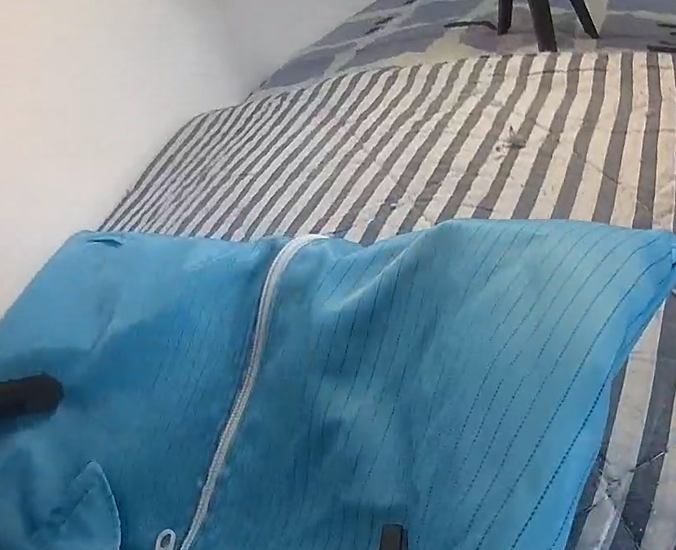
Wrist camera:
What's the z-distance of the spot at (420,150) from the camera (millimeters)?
348 mm.

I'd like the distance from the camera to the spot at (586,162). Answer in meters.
0.274 m.

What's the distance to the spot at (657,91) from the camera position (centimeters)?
30.6 cm.

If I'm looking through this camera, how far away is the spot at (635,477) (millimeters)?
140 mm.

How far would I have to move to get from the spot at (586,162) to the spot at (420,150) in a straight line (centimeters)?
11.7 cm.

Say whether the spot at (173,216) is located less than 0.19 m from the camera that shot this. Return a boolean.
False

